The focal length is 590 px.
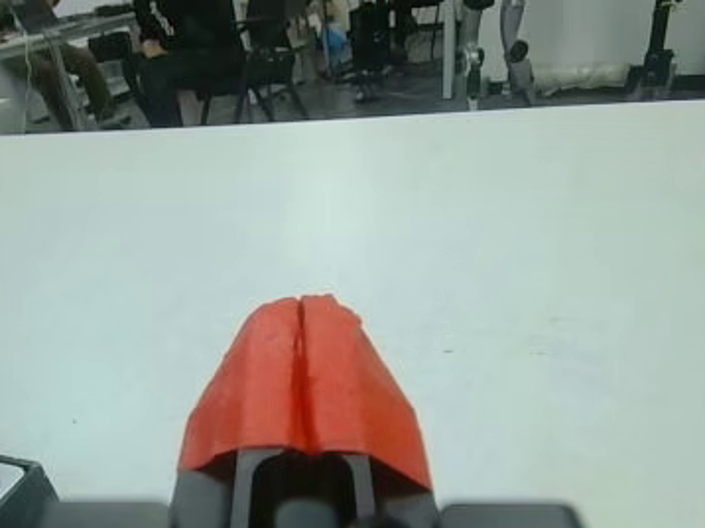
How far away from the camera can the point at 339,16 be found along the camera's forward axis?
3.87 m

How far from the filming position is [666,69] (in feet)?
10.16

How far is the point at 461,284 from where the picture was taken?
328 millimetres

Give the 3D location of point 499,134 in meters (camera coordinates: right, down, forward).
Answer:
(0.136, -0.117, 0.596)

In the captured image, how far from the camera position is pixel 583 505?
18.3 cm

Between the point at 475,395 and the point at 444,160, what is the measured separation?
33.2 cm

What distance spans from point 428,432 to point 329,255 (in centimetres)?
18.1

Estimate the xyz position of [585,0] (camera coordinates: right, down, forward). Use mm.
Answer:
(1126, -1258, 3246)

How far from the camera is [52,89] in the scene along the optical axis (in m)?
3.20

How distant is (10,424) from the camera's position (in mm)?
243

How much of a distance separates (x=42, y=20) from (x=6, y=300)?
10.583 feet

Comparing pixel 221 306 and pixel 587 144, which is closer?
pixel 221 306

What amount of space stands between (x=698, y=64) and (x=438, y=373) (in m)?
3.48

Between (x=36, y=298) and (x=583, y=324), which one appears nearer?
(x=583, y=324)

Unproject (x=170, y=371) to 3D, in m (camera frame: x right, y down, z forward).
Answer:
(-0.088, 0.051, 0.274)

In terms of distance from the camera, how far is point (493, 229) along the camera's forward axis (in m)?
0.39

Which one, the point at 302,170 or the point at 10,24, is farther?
the point at 10,24

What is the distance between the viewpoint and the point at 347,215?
17.36 inches

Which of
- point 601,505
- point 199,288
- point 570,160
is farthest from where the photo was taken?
point 570,160

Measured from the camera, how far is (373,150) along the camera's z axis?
0.60 metres

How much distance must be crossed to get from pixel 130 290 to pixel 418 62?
12.673 ft

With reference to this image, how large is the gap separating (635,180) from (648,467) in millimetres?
296

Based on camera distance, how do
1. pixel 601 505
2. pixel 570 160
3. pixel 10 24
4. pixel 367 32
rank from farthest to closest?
pixel 367 32
pixel 10 24
pixel 570 160
pixel 601 505
